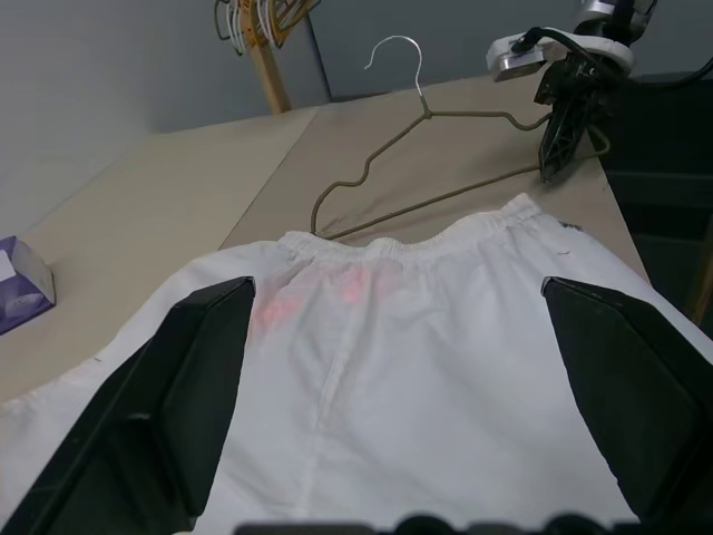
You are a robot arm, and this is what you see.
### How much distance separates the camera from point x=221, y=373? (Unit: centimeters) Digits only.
8.0

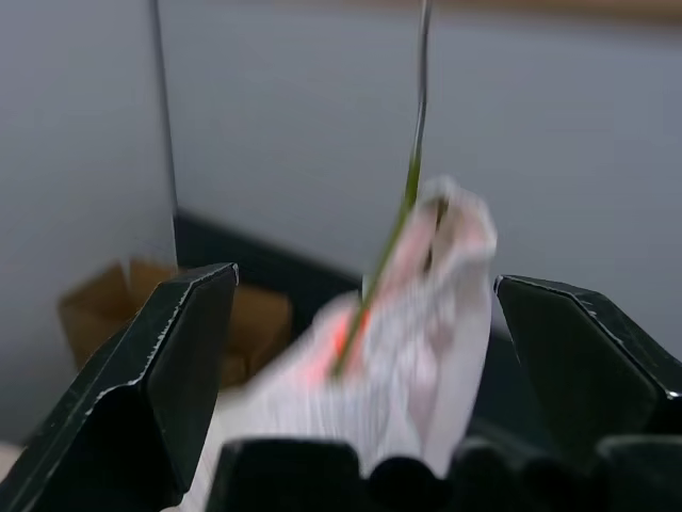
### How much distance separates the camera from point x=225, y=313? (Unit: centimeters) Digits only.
9.1

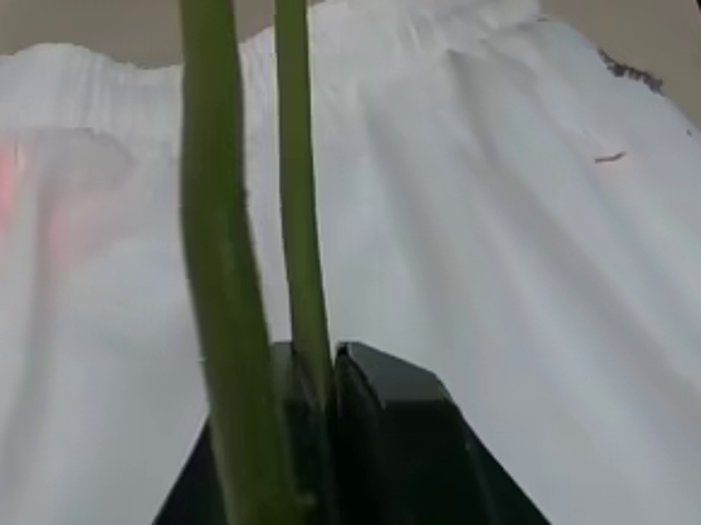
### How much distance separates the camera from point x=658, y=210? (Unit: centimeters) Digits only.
22.7

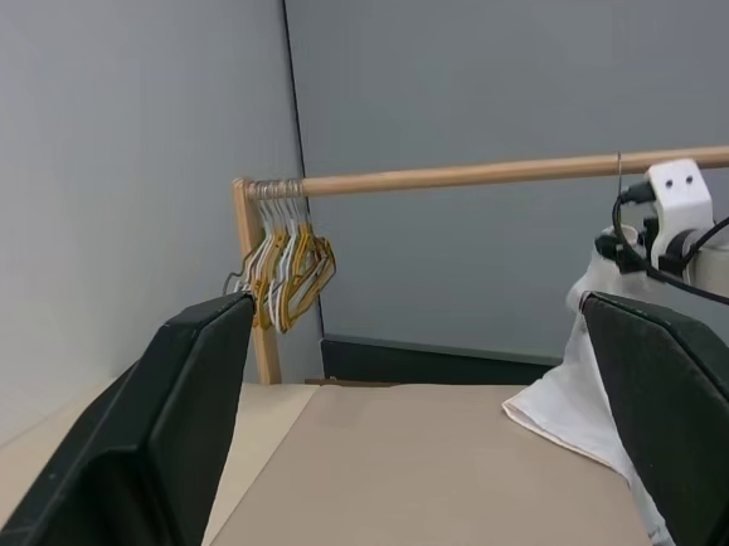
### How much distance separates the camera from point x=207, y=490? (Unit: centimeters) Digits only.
7.7

